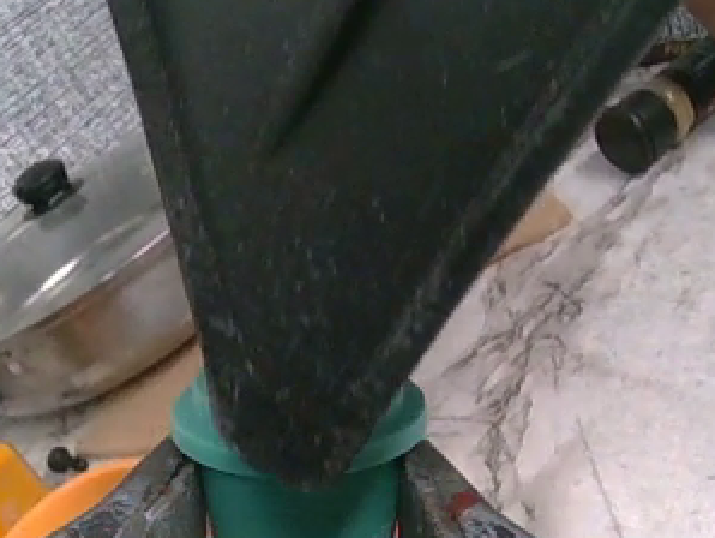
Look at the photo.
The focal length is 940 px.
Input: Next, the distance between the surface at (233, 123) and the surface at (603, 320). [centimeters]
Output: roughly 38.8 cm
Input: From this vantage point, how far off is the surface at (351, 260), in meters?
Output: roughly 0.091 m
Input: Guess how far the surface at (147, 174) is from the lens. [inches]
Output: roughly 28.7 in
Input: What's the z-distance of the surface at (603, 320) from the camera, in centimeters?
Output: roughly 45.4 cm
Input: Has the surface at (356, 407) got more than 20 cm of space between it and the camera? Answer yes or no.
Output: no
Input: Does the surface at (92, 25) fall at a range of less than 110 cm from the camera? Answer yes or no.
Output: yes
